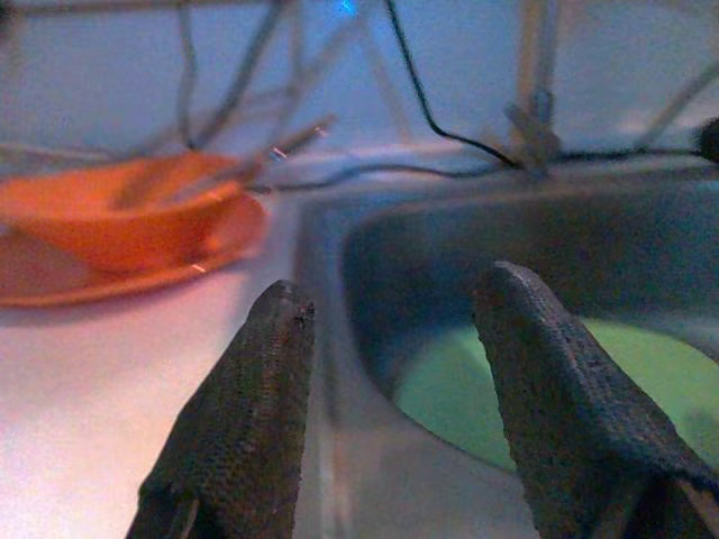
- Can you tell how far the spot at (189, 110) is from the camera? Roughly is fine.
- Its depth is about 48cm.
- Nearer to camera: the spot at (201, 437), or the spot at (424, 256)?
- The nearer one is the spot at (201, 437).
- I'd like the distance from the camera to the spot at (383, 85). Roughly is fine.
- The camera is 51cm from the spot at (383, 85).
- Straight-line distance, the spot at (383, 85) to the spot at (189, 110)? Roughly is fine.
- Just about 21cm.
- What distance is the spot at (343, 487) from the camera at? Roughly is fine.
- Somewhere near 16cm.
